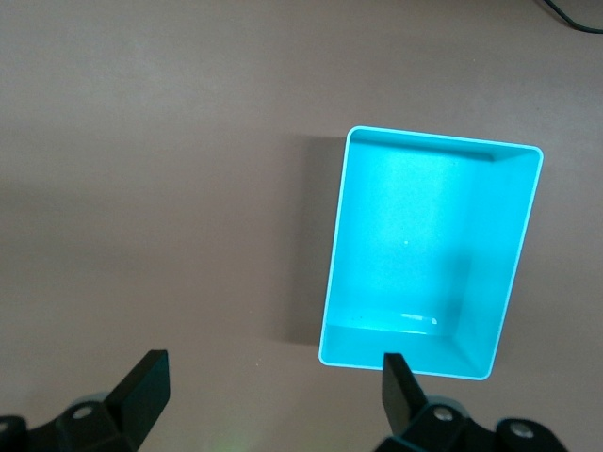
(1) Find the depth of the bin near (428,254). [inches] Return JSON.
Solution: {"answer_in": 22.4}
(2) Find the depth of the spot at pixel (385,221). [inches] Return JSON.
Solution: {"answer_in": 22.0}
(3) Find the depth of the spot at pixel (420,77). [inches] Return JSON.
Solution: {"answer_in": 20.4}
(4) Find the depth of the spot at pixel (304,171). [inches] Return JSON.
Solution: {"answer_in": 21.5}
